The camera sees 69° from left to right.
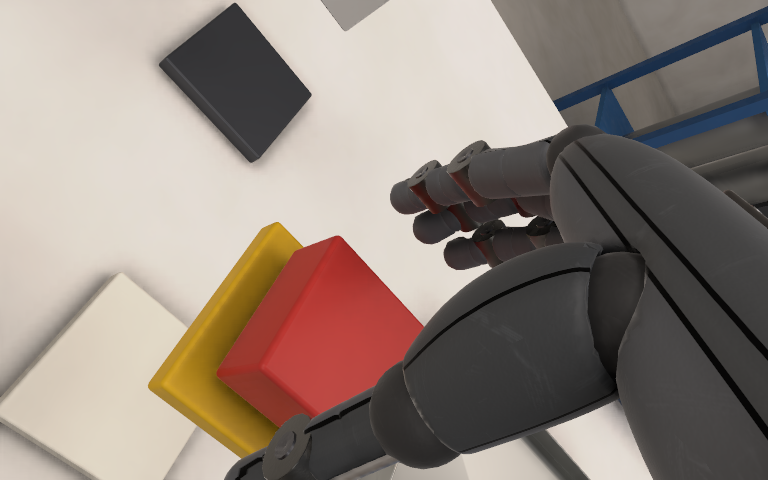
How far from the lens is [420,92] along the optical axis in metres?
0.600

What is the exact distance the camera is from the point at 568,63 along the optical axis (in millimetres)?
3417

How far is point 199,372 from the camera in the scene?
0.177 m

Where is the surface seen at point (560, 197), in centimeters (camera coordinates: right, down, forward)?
(3.2, -0.8, 10.1)

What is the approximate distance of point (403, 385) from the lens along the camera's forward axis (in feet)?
0.309

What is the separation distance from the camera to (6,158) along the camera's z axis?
11.70 inches

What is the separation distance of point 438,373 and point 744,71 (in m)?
5.651

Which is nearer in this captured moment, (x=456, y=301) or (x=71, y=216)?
(x=456, y=301)

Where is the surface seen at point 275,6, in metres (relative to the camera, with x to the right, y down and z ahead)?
(-0.091, -0.197, 0.472)

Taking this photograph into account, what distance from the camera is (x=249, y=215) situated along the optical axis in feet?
1.315

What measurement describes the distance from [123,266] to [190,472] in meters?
0.126

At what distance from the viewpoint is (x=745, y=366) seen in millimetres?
58

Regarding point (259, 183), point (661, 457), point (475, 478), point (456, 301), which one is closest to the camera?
point (661, 457)

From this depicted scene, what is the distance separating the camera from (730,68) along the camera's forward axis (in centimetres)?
468.6

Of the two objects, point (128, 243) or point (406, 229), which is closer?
point (128, 243)

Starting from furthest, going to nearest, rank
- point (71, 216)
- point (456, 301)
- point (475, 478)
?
point (475, 478), point (71, 216), point (456, 301)

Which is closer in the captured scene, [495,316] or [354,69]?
[495,316]

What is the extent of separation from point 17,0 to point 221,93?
0.125m

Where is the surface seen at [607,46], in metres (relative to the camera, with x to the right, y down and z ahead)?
(1.634, -1.415, 4.095)

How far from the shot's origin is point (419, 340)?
93 millimetres

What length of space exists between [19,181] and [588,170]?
0.306 m

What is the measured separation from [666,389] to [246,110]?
1.260 feet

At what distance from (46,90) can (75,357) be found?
154 mm
